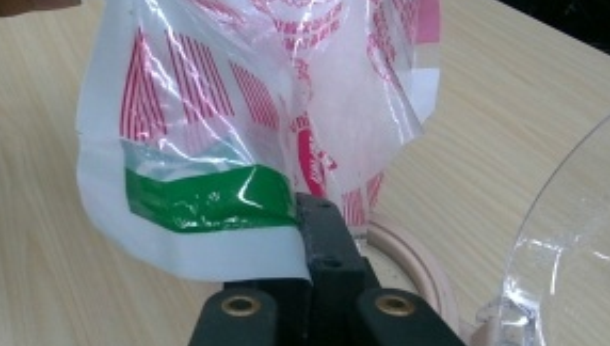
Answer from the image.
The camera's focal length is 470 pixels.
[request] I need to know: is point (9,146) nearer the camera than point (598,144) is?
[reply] No
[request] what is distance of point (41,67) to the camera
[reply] 38.3 cm
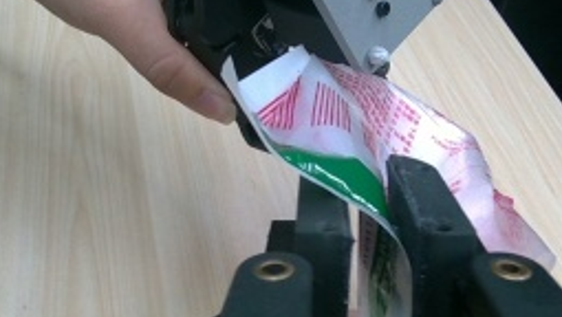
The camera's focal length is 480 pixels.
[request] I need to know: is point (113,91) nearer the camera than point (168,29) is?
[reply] No
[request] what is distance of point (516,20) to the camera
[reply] 151.8 cm
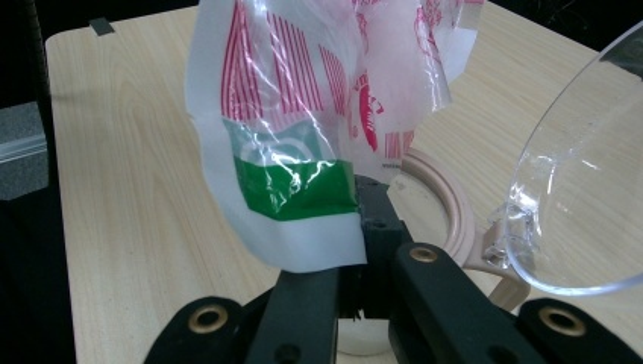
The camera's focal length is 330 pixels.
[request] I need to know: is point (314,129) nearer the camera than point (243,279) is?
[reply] Yes
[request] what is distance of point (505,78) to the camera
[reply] 37.3 cm
